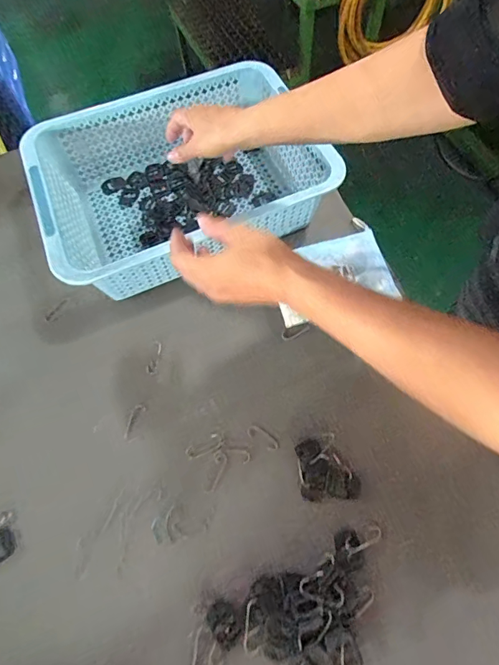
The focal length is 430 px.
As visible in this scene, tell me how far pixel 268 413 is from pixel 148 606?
0.229 m

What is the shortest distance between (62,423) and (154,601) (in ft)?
0.729

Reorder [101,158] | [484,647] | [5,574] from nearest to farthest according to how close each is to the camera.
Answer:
[484,647] → [5,574] → [101,158]

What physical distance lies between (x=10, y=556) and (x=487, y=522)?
1.690 ft

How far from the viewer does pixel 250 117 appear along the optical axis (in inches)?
15.98

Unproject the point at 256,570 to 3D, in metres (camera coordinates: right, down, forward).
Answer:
(0.009, 0.244, 0.477)

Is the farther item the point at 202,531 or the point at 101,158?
the point at 101,158

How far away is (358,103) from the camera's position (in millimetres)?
356

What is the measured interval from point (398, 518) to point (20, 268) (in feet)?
2.050

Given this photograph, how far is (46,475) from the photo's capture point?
0.531m

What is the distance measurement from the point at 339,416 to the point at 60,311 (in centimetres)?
41.2

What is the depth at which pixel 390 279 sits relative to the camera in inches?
22.45

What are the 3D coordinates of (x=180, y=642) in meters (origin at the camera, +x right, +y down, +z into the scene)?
(-0.066, 0.302, 0.462)

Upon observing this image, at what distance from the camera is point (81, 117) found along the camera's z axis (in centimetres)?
60.4

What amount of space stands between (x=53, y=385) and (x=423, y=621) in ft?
1.618

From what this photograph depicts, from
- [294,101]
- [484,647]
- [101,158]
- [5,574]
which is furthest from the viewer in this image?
[101,158]

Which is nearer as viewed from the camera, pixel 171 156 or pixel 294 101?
pixel 294 101

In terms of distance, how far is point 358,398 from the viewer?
531 millimetres

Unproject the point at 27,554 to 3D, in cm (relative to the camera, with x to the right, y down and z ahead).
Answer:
(-24.0, 23.7, 50.2)

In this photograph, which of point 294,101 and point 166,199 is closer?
point 294,101

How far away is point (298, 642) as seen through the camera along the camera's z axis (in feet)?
1.473

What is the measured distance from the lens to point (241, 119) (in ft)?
1.350

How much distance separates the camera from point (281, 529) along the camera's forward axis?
49.0 centimetres
